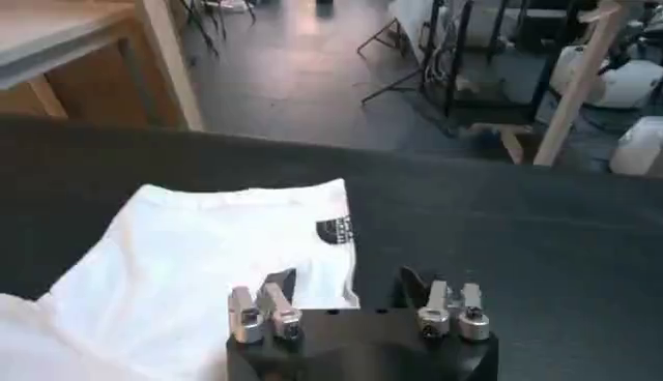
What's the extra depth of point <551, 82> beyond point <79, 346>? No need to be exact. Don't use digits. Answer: Two hundred seven centimetres
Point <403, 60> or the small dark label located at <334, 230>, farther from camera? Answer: Point <403, 60>
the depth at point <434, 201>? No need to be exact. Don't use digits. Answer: Twenty-eight centimetres
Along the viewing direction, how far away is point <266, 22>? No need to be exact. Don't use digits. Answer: Three hundred ninety-four centimetres
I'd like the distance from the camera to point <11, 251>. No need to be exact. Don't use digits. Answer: Twenty-five centimetres
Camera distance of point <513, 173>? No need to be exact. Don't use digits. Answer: Thirty-one centimetres
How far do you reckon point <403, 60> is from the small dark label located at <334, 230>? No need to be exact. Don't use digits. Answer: Three hundred five centimetres
